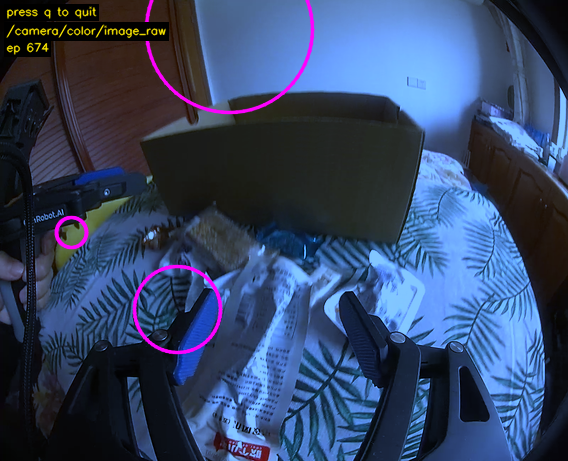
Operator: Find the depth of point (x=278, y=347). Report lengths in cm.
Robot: 12.6 cm
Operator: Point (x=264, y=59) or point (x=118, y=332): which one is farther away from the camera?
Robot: Point (x=264, y=59)
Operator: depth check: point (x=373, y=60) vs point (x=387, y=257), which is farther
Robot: Point (x=373, y=60)
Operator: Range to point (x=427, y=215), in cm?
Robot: 23.1 cm
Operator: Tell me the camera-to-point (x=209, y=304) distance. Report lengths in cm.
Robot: 10.1 cm
